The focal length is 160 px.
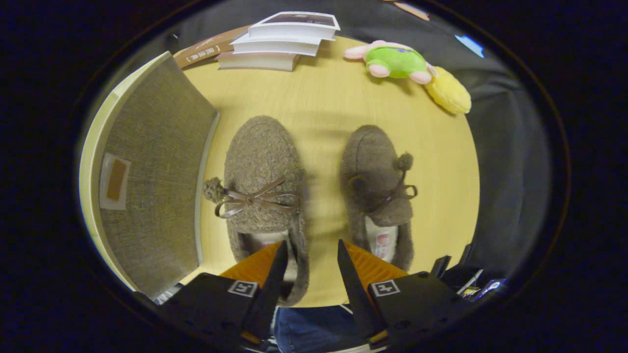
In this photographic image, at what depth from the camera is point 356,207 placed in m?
0.157

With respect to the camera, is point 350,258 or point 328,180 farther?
point 328,180

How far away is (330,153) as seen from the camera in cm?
22.1

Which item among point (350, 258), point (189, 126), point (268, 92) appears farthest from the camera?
point (268, 92)

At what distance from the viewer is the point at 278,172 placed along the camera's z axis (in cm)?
13.2

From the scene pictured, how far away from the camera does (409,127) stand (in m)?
0.262

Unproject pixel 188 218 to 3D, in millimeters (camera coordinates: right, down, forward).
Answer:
(-165, 53, 150)

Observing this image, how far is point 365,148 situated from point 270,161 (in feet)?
0.323

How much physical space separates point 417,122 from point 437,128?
0.260 feet

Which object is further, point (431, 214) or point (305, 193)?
point (431, 214)

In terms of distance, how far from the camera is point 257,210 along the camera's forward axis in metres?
0.122

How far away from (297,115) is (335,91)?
0.095 metres

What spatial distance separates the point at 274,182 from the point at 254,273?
3.21 inches

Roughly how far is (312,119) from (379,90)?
17.5cm

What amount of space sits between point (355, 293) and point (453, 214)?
358 mm

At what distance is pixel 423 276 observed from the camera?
6.2cm

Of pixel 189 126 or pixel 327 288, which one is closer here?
pixel 189 126

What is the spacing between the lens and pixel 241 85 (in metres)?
0.209

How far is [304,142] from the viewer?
216 mm

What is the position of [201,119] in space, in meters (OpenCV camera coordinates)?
(-0.152, -0.095, 0.152)

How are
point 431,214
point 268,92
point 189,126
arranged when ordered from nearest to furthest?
point 189,126
point 268,92
point 431,214

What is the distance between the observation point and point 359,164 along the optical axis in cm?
15.9

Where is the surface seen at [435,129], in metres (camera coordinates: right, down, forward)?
(0.276, -0.144, 0.282)
